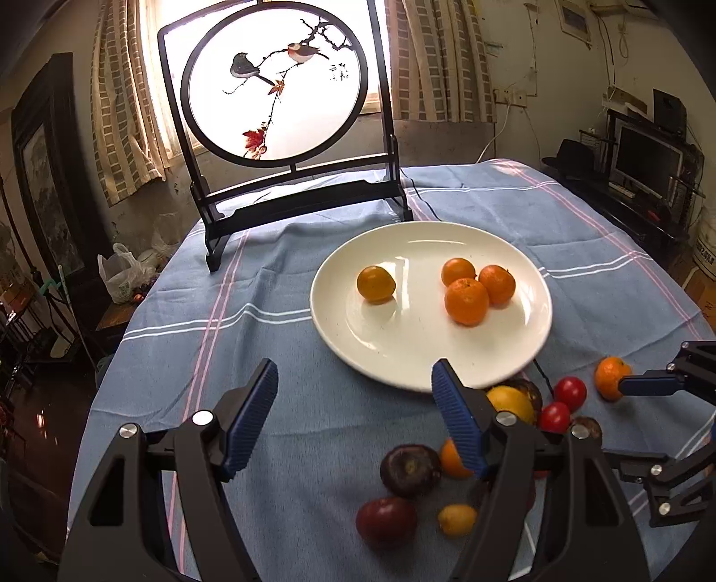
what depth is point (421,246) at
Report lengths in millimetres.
359 millimetres.
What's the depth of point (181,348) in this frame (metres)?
0.285 metres.
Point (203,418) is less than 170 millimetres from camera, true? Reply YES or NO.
YES.
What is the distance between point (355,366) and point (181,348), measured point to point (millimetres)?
226 millimetres.
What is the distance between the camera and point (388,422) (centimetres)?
20.1 centimetres.
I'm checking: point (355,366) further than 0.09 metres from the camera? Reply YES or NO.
YES.
